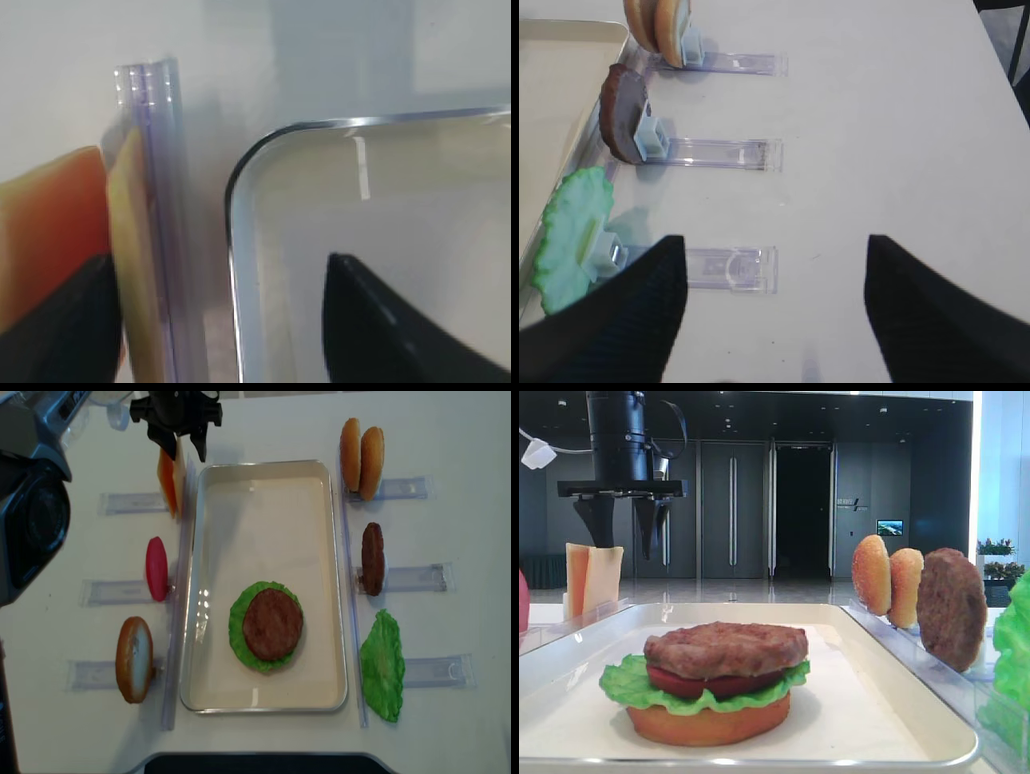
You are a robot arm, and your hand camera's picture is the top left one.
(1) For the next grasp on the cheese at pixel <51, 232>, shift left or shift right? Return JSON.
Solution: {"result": "left"}
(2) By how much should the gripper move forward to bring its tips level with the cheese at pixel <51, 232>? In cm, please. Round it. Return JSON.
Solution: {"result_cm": 1}
